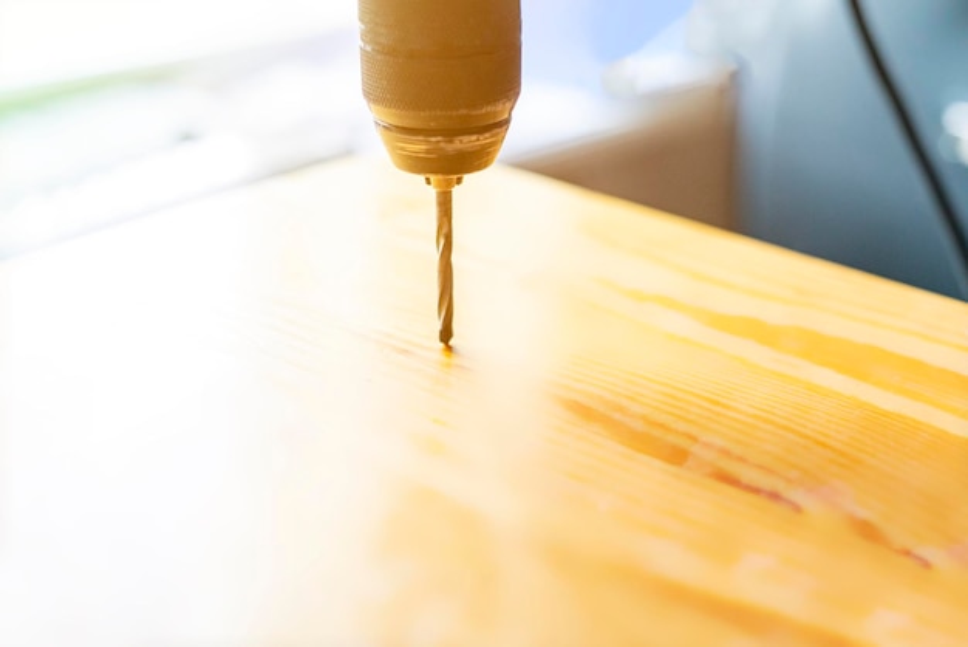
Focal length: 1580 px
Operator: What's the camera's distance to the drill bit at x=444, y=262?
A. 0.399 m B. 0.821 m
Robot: A
